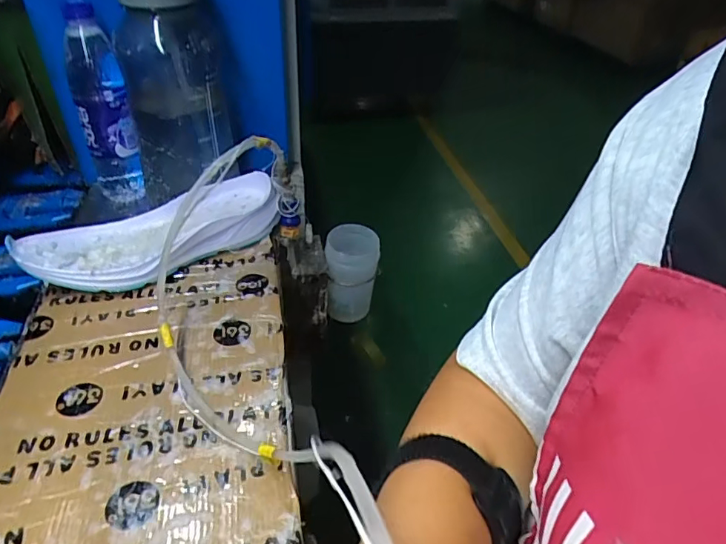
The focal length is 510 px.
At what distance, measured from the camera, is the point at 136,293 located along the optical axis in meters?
0.501

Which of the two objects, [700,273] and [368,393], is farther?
[368,393]

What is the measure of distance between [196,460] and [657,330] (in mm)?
312

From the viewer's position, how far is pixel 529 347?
26.6cm

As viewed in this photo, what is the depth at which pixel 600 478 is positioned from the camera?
180mm

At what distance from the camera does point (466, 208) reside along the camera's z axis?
7.898 feet

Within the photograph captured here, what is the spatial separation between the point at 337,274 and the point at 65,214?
0.381 meters

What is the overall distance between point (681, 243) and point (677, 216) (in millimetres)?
10

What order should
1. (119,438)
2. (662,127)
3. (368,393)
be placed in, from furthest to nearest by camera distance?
1. (368,393)
2. (119,438)
3. (662,127)

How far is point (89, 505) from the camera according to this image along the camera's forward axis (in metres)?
0.335

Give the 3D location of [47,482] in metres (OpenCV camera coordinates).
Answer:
(-0.219, 0.146, 0.345)

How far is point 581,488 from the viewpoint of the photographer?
0.187 metres

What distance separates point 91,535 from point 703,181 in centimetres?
38.2

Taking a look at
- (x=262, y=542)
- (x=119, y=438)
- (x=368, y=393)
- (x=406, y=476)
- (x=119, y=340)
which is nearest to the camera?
(x=406, y=476)

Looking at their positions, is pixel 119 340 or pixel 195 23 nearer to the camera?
pixel 119 340

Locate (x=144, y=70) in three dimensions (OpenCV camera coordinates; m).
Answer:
(-0.228, -0.211, 0.522)

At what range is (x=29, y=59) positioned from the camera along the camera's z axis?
0.603 m

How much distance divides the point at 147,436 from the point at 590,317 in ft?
1.052

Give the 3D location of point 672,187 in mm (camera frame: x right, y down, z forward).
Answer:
(118, -32, 196)

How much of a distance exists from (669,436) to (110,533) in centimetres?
32.5

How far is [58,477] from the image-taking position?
0.349 metres

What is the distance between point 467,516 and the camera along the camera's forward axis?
23.0 centimetres
